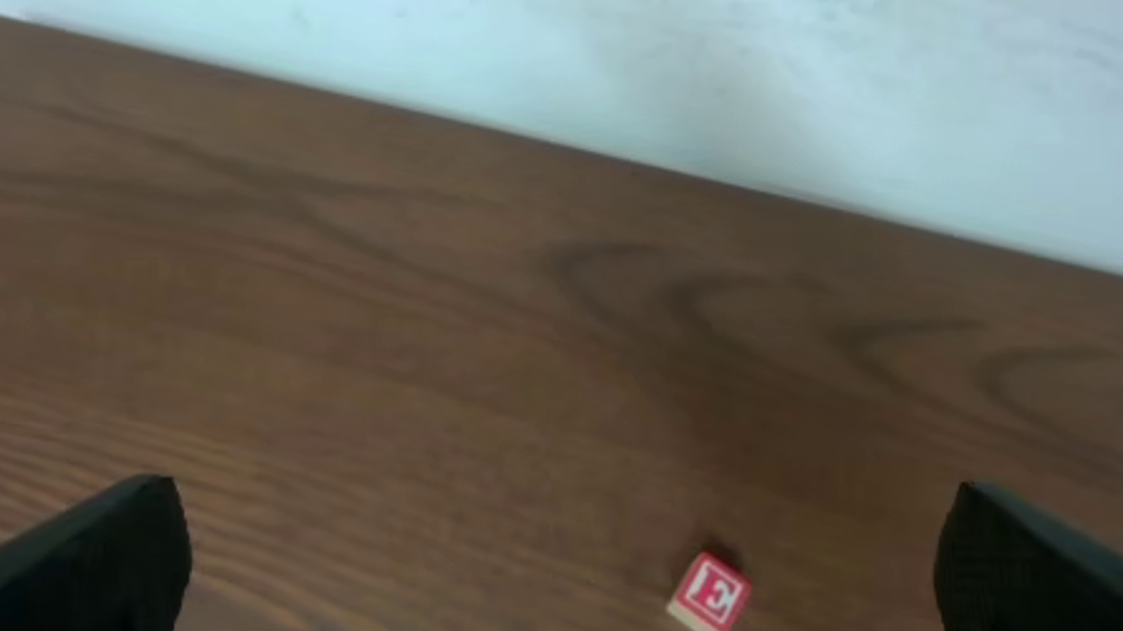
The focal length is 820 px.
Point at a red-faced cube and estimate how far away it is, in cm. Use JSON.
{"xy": [710, 596], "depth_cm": 41.9}
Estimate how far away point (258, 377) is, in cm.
50.1
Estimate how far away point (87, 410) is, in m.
0.484
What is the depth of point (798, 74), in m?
0.549
